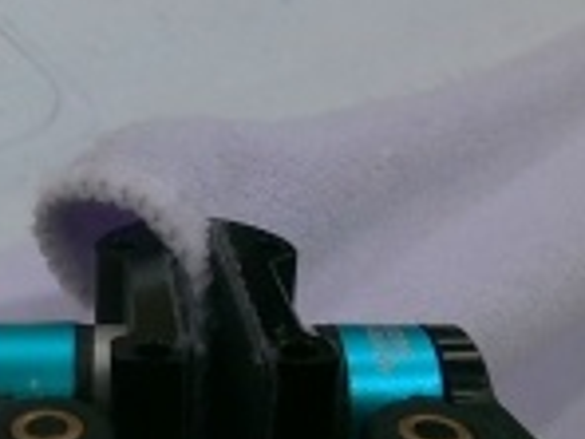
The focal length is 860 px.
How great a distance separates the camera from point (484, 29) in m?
0.371

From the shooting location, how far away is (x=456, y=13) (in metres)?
0.375

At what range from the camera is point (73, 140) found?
23.8 centimetres

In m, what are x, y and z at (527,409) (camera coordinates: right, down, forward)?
(0.053, 0.044, 0.213)

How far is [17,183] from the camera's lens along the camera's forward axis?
0.712 feet

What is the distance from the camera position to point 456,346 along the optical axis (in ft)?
0.281

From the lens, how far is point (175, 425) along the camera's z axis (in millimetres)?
75

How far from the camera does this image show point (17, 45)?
26.7 centimetres

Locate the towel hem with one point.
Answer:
(136, 183)

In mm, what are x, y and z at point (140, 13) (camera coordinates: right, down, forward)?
(-55, -73, 304)

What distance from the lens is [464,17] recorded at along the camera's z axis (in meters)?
0.375
